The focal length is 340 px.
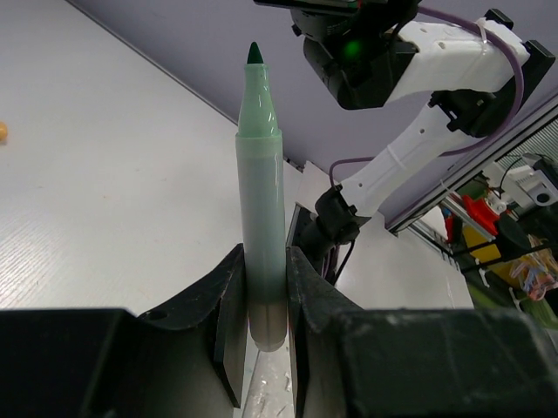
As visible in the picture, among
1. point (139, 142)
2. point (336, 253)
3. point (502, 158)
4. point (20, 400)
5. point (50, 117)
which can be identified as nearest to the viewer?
point (20, 400)

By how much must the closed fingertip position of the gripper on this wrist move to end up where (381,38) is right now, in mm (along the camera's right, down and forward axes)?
(82, -150, 109)

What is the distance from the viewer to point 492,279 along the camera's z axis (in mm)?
3589

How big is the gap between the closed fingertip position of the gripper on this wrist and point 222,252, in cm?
40.4

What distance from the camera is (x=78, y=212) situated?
1.422 feet

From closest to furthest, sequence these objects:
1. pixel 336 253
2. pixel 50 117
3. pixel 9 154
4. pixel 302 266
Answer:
pixel 302 266 → pixel 9 154 → pixel 50 117 → pixel 336 253

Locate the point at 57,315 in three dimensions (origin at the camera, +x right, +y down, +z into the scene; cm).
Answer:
(-2.3, 1.1, 3.5)

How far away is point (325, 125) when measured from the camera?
2.730 feet

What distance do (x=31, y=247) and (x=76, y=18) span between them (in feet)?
1.806

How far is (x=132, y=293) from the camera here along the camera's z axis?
412mm

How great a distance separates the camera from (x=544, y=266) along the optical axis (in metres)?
3.429

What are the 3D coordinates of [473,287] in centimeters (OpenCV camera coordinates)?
(179.7, 69.2, 316.1)

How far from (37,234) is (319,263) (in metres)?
0.444

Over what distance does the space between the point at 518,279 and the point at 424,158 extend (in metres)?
3.833

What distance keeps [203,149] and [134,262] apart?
0.996 feet

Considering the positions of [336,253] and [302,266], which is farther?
[336,253]

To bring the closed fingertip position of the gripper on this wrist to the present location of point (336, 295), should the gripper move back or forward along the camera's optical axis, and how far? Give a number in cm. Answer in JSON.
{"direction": "back", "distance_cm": 6.4}

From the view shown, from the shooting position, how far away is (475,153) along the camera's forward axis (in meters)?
0.788

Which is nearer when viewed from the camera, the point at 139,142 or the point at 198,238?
the point at 198,238

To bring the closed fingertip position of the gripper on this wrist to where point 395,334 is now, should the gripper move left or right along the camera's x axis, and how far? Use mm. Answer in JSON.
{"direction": "right", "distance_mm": 17}

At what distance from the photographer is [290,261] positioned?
0.386ft

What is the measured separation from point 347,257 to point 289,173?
24.7 cm

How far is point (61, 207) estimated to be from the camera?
0.425 m

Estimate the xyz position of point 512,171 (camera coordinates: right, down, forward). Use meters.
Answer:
(0.533, -0.099, 0.780)

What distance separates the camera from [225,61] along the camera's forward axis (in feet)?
2.561

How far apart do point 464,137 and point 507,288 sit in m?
4.037

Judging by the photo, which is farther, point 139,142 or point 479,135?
point 139,142
